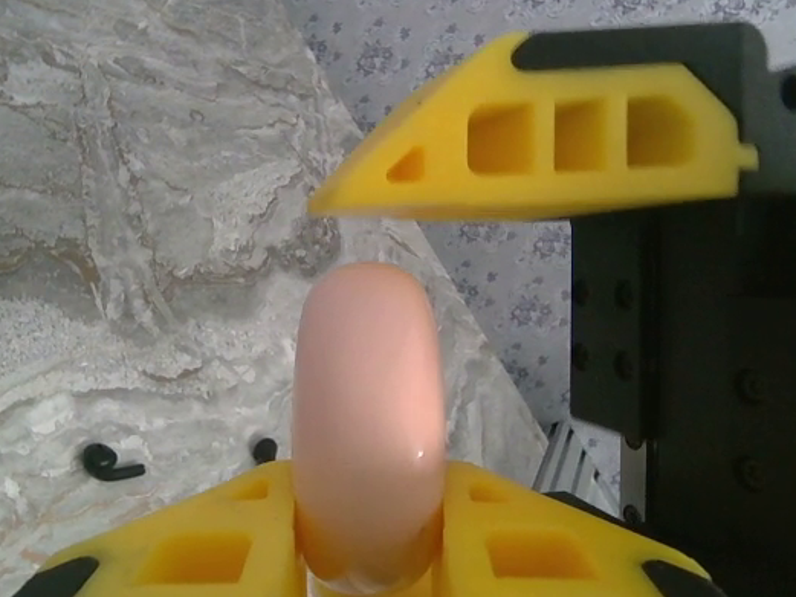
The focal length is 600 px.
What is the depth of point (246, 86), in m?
0.533
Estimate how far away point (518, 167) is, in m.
0.091
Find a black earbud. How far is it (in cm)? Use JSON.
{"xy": [109, 461], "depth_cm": 28.7}
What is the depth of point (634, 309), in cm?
13.2
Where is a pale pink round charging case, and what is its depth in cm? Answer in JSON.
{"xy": [365, 409], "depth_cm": 7.3}
